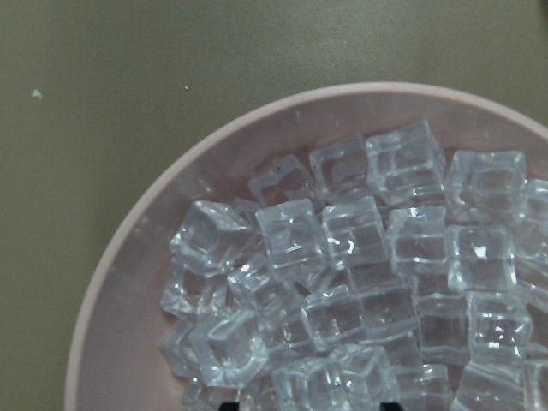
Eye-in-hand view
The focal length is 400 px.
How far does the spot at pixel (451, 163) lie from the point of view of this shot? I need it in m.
The spot at pixel (451, 163) sits about 0.152 meters away.

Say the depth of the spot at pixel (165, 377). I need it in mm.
I'd estimate 169 millimeters.

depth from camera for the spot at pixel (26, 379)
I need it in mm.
It's roughly 213 millimeters from the lens.

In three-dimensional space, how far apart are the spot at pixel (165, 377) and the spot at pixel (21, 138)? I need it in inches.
It's about 6.2 inches.

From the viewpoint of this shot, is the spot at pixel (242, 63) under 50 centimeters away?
Yes.

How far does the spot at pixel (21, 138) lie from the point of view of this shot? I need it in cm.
Somewhere near 22.3 centimeters.

